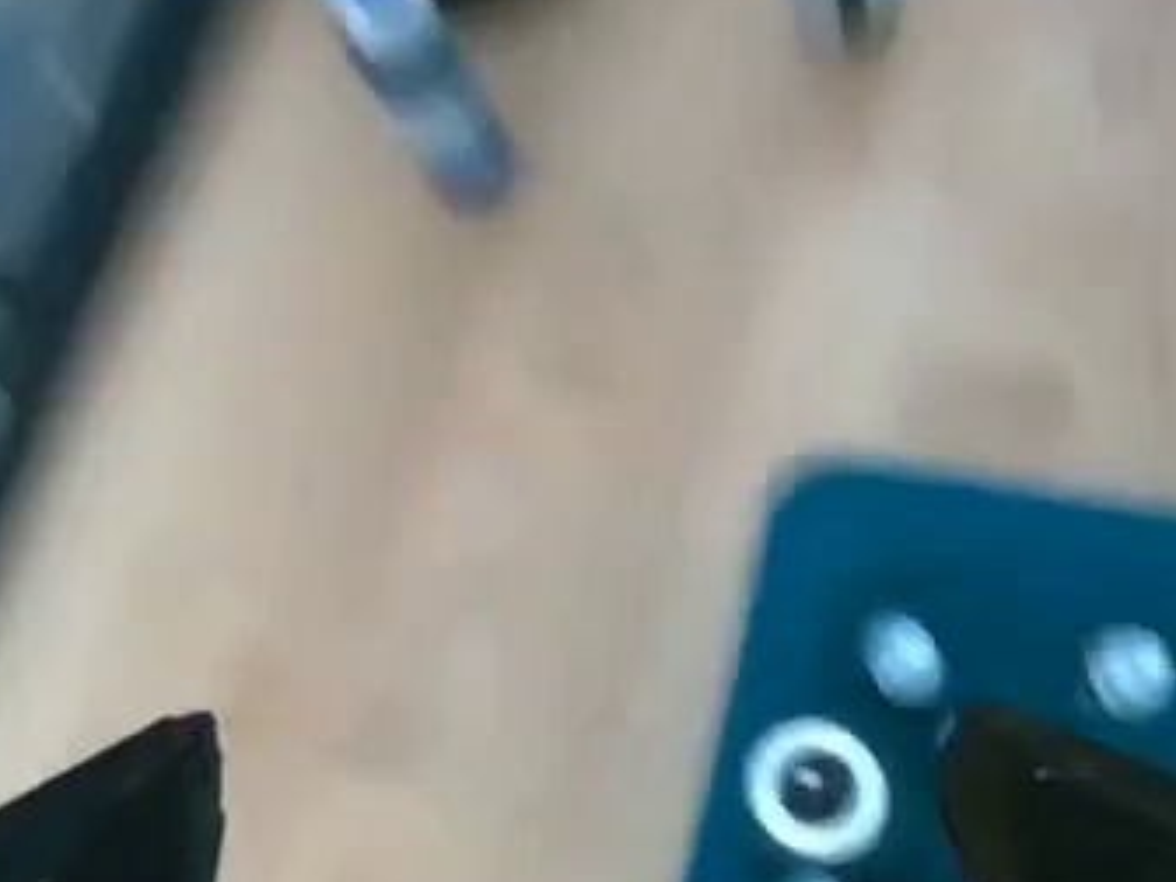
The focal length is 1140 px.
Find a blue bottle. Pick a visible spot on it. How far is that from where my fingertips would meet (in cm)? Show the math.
Where the fingertips would meet: at (573, 734), depth ≈ 11.0 cm
Blue bottle: at (407, 54), depth ≈ 34.5 cm
Ahead = object depth - fingertip depth = 34.5 - 11.0 = 23.5 cm
Right of the fingertips ≈ -2.9 cm
Down from the fingertips ≈ -16.6 cm
Straight-line distance = sqrt(ahead^2 + right^2 + down^2) = sqrt(23.5^2 + (-2.9)^2 + (-16.6)^2) = 28.9 cm
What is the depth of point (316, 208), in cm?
42.0
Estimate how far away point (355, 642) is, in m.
0.381
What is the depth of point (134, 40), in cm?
46.8
